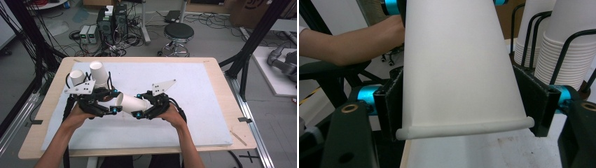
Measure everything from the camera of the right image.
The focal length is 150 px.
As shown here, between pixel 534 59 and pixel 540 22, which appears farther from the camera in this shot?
pixel 534 59

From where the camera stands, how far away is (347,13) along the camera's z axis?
7.575ft

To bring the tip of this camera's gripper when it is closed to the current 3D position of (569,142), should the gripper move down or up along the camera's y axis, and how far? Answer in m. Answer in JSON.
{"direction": "down", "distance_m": 0.019}

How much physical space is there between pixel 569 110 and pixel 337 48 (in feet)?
1.40

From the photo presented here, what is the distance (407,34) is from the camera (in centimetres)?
8.9

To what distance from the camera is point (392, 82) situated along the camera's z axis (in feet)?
0.27

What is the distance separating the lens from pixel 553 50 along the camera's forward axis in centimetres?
23.4

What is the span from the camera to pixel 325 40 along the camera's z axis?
351 millimetres

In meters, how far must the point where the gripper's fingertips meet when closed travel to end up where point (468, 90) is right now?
0.04

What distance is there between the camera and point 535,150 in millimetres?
208

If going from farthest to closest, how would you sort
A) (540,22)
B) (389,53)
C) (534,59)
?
(389,53), (534,59), (540,22)

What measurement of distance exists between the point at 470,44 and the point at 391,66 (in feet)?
6.60

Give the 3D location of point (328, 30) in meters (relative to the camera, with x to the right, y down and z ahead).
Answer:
(-0.959, -0.432, 1.222)

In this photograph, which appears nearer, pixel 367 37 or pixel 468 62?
pixel 468 62

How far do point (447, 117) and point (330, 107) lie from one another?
6.182 ft

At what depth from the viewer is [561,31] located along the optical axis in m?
0.22

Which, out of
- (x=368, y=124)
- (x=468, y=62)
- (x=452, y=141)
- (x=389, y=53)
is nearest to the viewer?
(x=368, y=124)

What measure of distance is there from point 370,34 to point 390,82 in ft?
0.98

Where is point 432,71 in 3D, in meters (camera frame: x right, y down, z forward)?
(-0.008, -0.007, 0.079)

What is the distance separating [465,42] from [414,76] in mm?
33

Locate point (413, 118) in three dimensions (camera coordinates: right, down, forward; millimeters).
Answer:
(-16, 16, 72)

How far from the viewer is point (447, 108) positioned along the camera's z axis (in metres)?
0.07

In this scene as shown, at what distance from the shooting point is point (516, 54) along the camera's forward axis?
35.9cm

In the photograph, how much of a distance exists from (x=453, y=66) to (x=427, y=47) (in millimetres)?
18

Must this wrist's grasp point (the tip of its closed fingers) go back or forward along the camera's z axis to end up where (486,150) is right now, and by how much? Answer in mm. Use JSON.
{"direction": "forward", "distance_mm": 108}

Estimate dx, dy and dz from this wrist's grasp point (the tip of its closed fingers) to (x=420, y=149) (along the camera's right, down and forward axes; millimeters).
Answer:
(-51, 97, 127)

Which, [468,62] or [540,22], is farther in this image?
[540,22]
